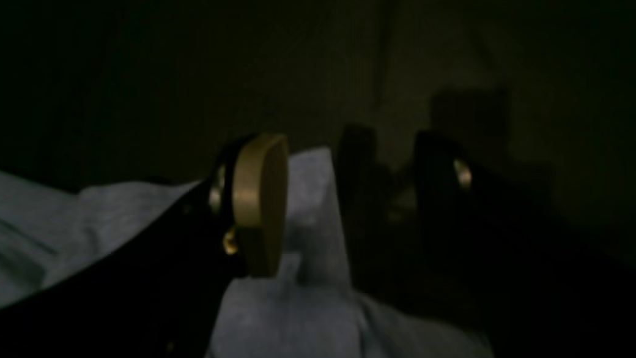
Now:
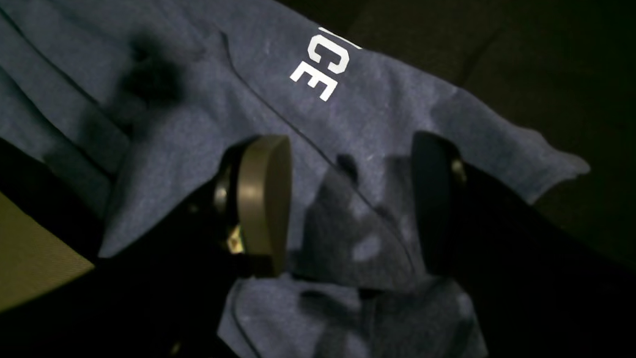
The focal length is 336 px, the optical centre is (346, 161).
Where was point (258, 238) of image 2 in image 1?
on the gripper
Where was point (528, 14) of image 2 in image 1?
[406, 111]
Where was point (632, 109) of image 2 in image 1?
[593, 220]
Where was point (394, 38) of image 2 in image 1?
hidden
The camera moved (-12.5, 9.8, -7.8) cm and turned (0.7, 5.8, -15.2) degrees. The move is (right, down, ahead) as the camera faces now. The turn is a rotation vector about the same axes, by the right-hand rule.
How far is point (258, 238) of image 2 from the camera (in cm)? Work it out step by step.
In image 1: it moves with the camera, so can't triangulate
Depth by eye ≈ 8.1 cm
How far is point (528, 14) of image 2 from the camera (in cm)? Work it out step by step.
In image 1: (406, 111)
Lens distortion: small
With the camera's turn undone = (406, 111) rotated by (-0.7, -5.8, 15.2) degrees = (382, 129)
Parallax in x = 382 − 528 = -146 px
Pixels from centre = 382 − 346 = 36 px
Depth = (focal length × move right − pixels from centre × move ahead) ÷ parallax = (336 × (-12.5) − 36 × (-7.8)) ÷ (-146) = (-4200 − (-280.8)) ÷ (-146) = -3919.2 ÷ (-146) = 26.8 cm
